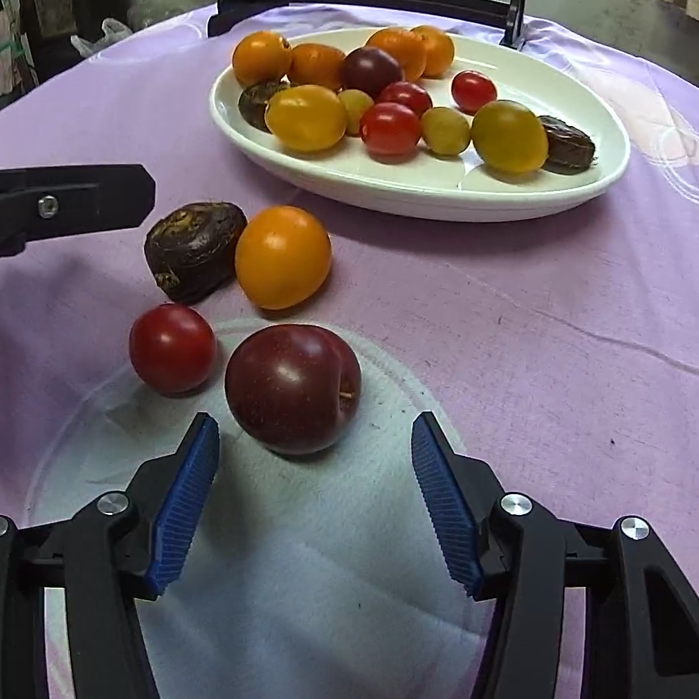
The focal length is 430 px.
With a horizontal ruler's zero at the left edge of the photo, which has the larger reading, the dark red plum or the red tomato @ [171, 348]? the dark red plum
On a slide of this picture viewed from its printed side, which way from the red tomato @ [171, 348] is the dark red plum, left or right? right
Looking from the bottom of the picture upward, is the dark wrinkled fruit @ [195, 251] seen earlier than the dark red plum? no
